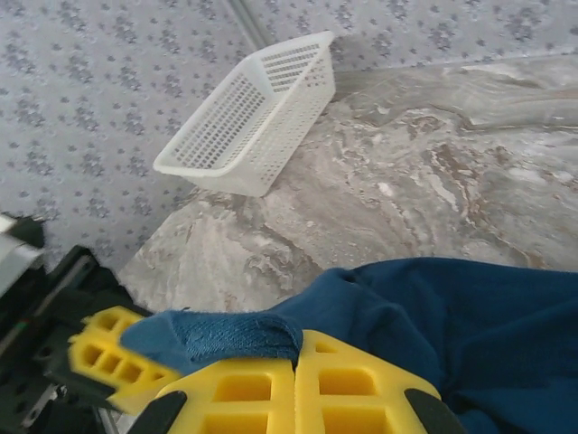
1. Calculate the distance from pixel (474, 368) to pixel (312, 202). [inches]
12.2
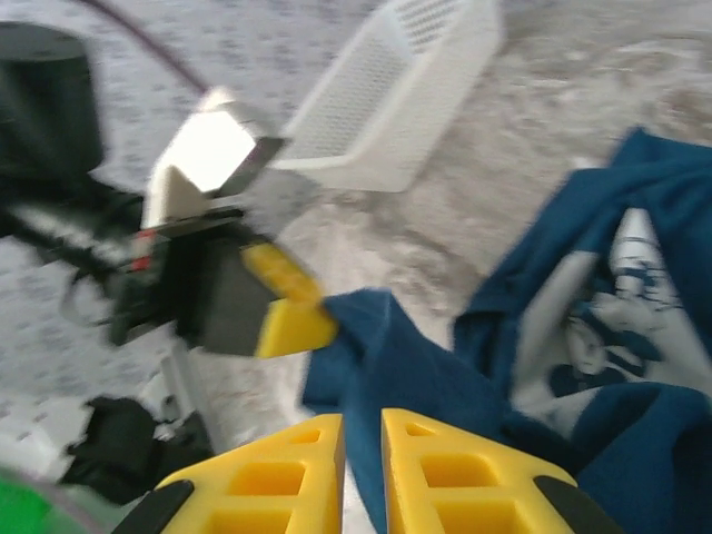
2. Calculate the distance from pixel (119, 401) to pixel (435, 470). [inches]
18.5
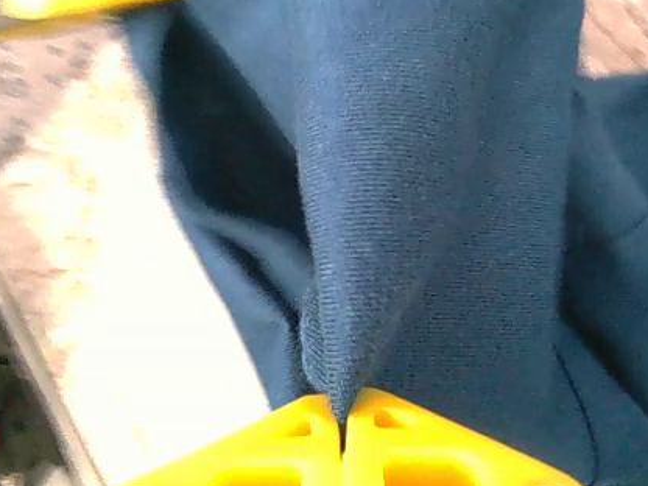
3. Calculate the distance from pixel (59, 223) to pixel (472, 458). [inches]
20.9
